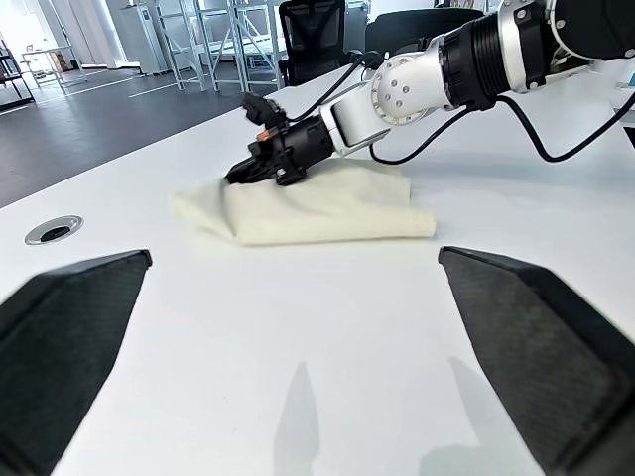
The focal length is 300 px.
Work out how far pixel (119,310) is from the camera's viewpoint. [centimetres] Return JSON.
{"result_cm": 8.2}
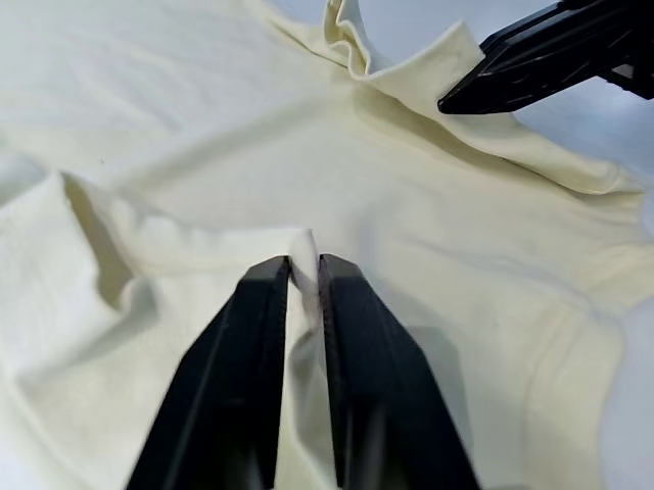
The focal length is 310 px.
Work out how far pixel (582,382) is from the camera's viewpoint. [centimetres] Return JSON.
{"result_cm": 12.4}
